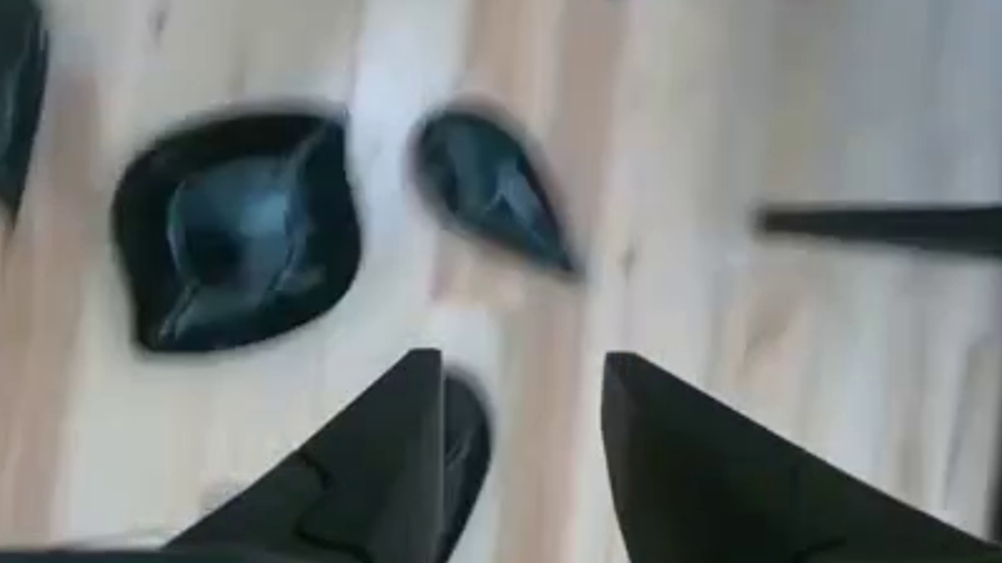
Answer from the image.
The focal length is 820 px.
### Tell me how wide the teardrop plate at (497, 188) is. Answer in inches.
About 1.7 in.

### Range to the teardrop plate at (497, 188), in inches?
Depth: 13.7 in.

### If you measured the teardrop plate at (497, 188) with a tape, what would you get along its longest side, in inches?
I'd put the teardrop plate at (497, 188) at 3.6 in.

